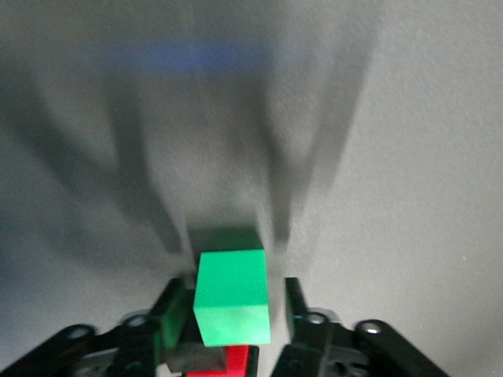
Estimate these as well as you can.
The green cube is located 3.6cm from the end effector's fingertips.
